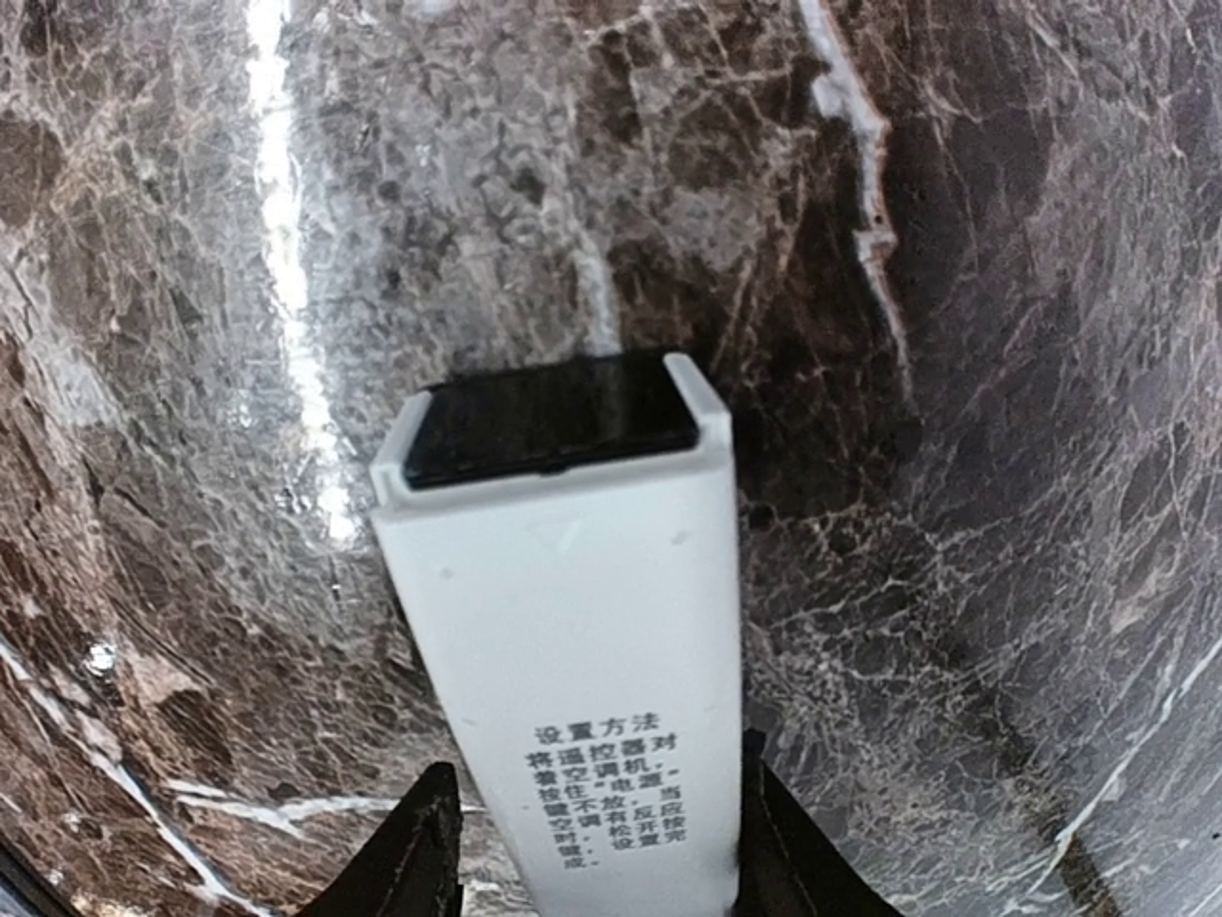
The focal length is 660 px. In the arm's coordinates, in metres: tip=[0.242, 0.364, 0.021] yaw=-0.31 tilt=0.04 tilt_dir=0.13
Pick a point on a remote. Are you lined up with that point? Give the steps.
Remote: pixel (573, 612)
Spot straight below the gripper: (595, 792)
Offset right in the picture ≈ -0.003 m
Offset up in the picture ≈ 0.053 m
Picture right, in the arm's axes = (cos(yaw), sin(yaw)) = (cos(-0.31), sin(-0.31)) = (0.952, -0.305)
Picture up, in the arm's axes = (-sin(yaw), cos(yaw)) = (0.305, 0.952)
Move = offset right × picture right + offset up × picture up = -0.003 × (0.952, -0.305) + 0.053 × (0.305, 0.952) = (0.013, 0.051) m
New position = tip + move = (0.242, 0.364) + (0.013, 0.051) = (0.255, 0.415) m
Distance to move = √(0.013² + 0.051²) = 0.053 m
Lined up (within 0.02 m)? 0.053 ≥ 0.02, so no
